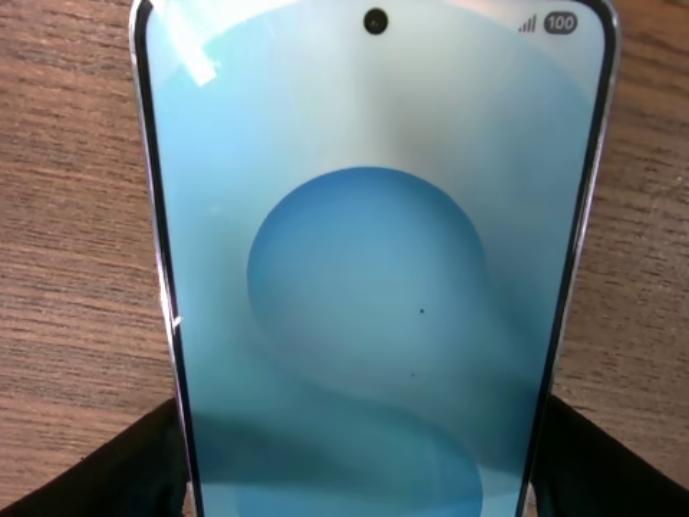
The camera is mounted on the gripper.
Query: L/R offset to the phone from the tips, in cm?
Result: Right by 0.3 cm.
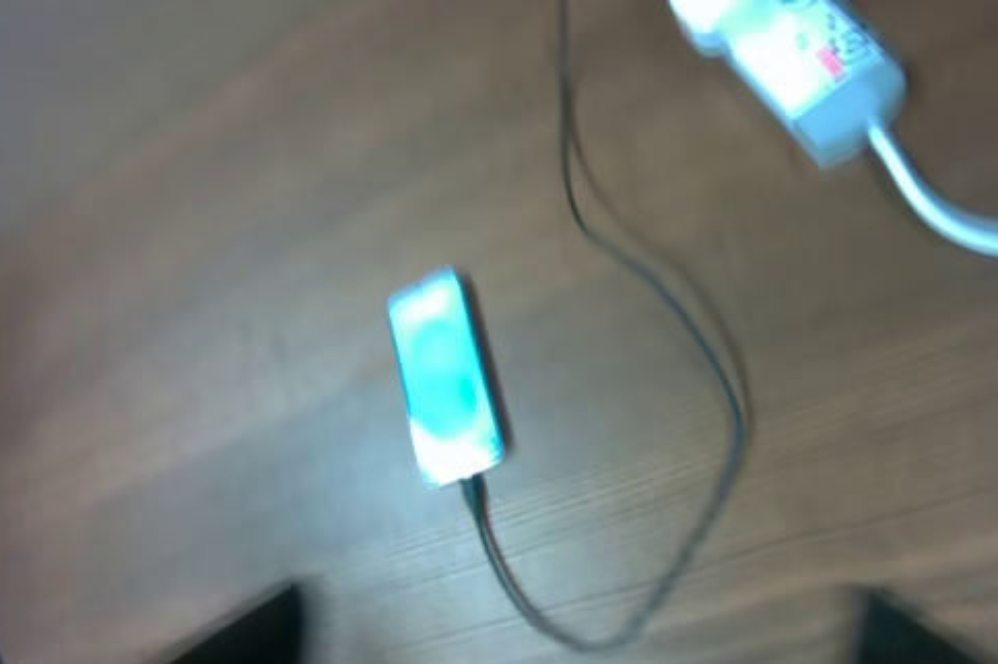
Query: L/R offset to the phone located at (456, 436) from the tips, in cm?
Result: Left by 9.1 cm.
